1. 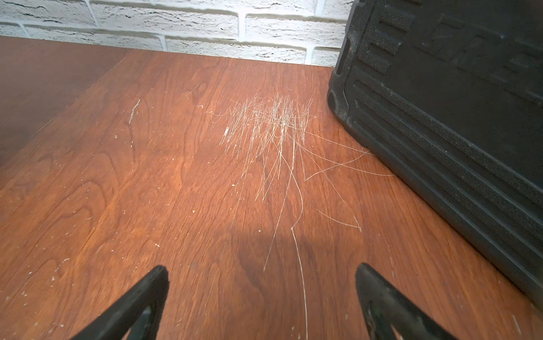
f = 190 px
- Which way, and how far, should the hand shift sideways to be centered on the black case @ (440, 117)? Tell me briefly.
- Roughly 145 millimetres to the right.
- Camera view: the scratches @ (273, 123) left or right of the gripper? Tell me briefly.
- Right!
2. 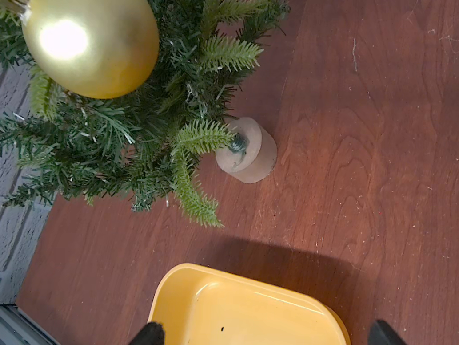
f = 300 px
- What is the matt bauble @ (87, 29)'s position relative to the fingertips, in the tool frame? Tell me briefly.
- 76 millimetres to the left, 81 millimetres up and 73 millimetres forward, relative to the hand.
